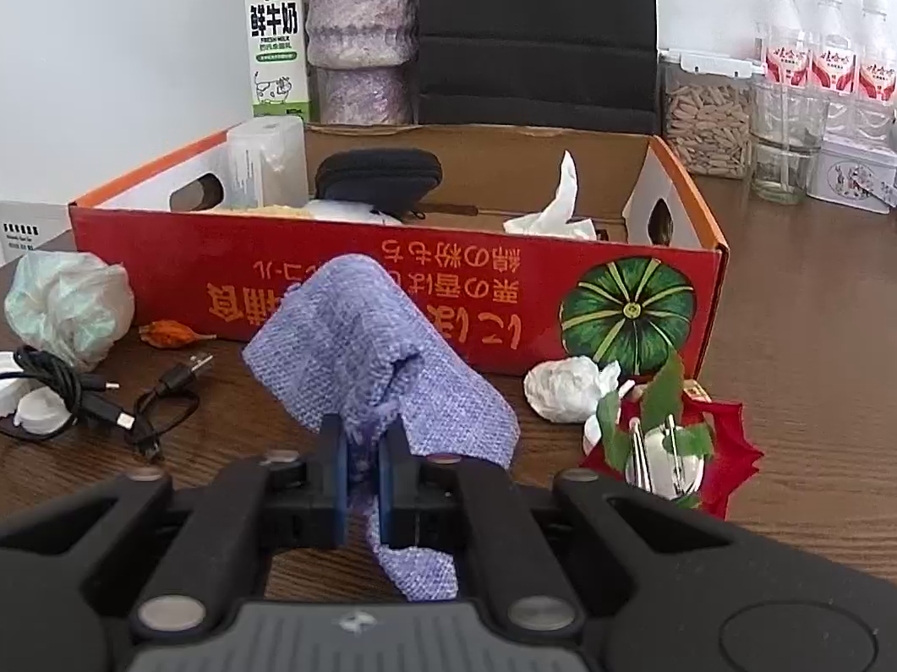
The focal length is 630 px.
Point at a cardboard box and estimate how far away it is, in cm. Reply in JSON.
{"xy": [516, 301], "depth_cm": 26.5}
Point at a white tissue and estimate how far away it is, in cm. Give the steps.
Position in the image: (567, 392)
Edges: (572, 357), (572, 423)
Apparent size = 423 - 357 = 66 px
Real size ≈ 2.7 cm
Distance from the camera = focal length × real size / apparent size = 630 × 2.7 / 66 = 25.8 cm
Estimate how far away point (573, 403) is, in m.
0.243
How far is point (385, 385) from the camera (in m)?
0.136
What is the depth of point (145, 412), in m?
0.270
